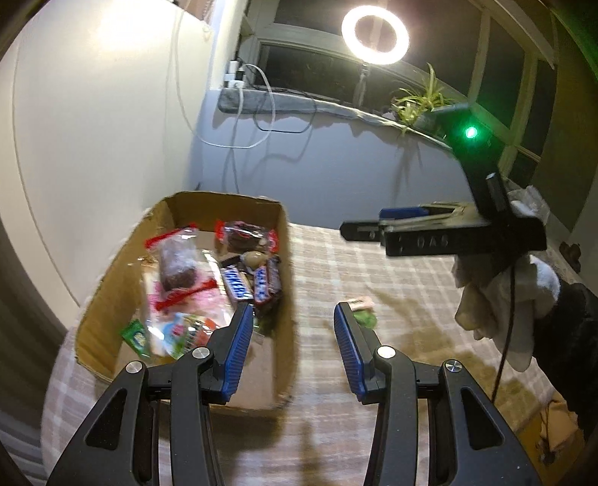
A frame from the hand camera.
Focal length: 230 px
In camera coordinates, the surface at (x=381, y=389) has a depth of 2.5 inches.
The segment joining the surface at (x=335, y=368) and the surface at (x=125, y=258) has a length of 9.5 inches.
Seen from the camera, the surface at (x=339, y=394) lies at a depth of 7.2 inches.
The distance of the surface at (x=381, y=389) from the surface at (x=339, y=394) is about 5.9 inches.
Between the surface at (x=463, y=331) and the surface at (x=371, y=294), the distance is 6.5 inches.
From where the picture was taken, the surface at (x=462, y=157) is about 4.5 inches away.
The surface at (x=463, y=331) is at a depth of 10.5 inches.
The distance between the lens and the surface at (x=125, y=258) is 7.5 inches.
